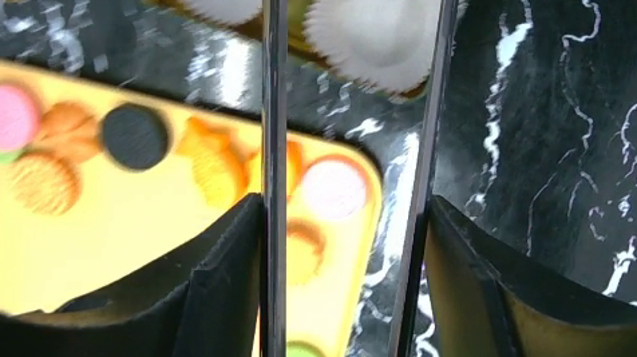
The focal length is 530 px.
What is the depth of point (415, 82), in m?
0.287
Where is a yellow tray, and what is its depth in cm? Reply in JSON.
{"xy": [20, 261], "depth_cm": 40.0}
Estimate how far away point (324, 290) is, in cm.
36.7
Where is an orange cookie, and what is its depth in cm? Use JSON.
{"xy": [44, 185], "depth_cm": 36.7}
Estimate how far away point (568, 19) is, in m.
0.301
